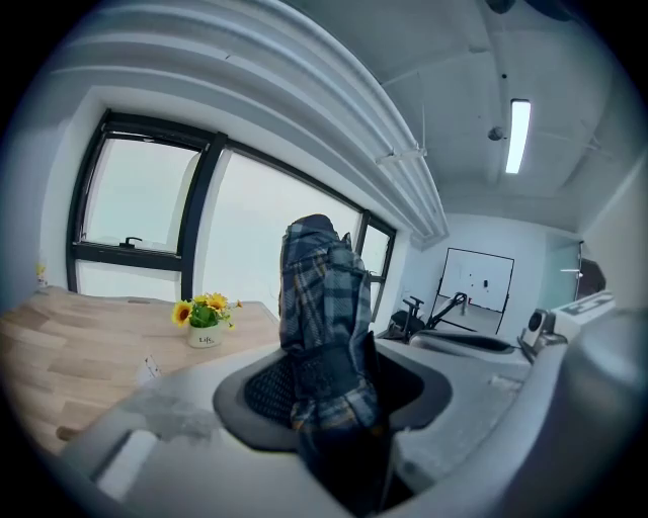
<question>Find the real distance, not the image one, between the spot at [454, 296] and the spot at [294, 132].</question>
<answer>230.3 cm</answer>
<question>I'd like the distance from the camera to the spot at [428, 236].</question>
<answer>268.6 cm</answer>
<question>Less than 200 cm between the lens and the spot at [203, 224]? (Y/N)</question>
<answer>Y</answer>
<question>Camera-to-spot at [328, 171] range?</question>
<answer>112.2 cm</answer>
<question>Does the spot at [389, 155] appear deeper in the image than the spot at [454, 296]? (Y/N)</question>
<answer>N</answer>
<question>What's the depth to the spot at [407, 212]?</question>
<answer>203.6 cm</answer>
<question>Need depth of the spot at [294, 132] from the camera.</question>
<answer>82.3 cm</answer>
